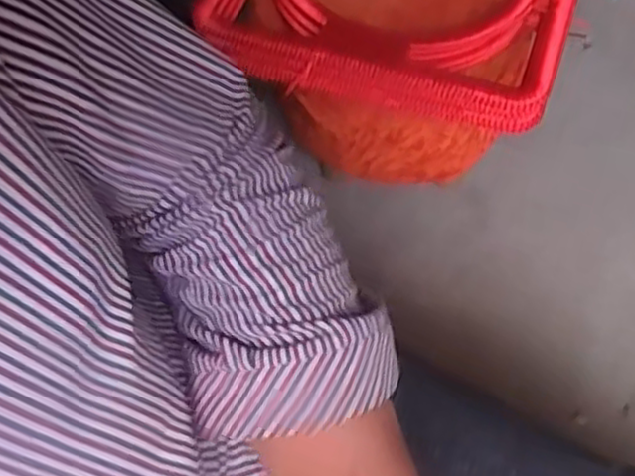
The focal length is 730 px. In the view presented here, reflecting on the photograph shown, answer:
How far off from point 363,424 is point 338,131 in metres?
0.46

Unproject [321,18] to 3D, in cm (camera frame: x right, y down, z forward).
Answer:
(0.3, -19.9, 65.1)

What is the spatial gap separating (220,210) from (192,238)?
1.9 cm

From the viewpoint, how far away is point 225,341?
329 millimetres

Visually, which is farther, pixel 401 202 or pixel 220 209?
pixel 401 202

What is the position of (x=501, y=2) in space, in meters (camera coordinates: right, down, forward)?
(0.179, -0.230, 0.684)

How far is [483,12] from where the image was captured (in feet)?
2.25

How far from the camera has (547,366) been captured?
0.81m

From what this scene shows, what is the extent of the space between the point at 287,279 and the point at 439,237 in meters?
0.57

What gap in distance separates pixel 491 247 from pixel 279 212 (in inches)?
22.28

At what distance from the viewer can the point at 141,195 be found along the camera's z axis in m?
0.34

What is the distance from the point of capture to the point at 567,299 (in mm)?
815

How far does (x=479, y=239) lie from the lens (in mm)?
863

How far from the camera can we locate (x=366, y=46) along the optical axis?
647 millimetres

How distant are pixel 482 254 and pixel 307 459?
578 millimetres

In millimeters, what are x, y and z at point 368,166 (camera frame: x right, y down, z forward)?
(54, -77, 780)

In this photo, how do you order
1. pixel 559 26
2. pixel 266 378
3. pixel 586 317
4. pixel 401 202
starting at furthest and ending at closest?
1. pixel 401 202
2. pixel 586 317
3. pixel 559 26
4. pixel 266 378

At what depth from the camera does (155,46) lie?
0.32 meters

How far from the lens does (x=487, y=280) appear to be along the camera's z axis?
84.9 cm

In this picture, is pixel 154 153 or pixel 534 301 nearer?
pixel 154 153

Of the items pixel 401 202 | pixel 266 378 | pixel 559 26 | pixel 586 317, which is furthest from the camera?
pixel 401 202

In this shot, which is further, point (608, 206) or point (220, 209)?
point (608, 206)

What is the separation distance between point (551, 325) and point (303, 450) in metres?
0.56
